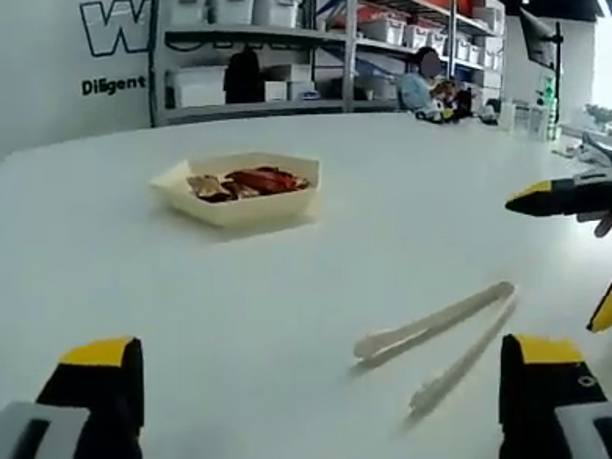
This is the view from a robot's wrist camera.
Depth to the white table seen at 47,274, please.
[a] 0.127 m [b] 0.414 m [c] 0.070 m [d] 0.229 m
[d] 0.229 m
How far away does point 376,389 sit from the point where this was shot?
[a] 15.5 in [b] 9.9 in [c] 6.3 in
[c] 6.3 in
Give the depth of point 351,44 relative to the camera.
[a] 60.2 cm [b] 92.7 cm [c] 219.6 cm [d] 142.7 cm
[c] 219.6 cm
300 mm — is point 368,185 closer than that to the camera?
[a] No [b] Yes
[a] No
